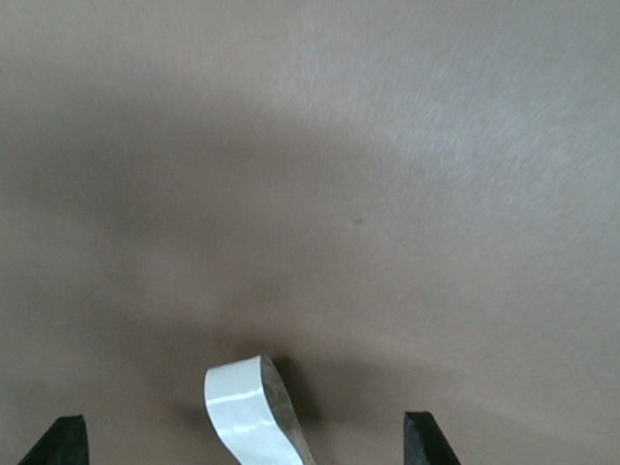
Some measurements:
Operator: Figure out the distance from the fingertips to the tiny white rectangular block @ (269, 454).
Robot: 1.3 cm.
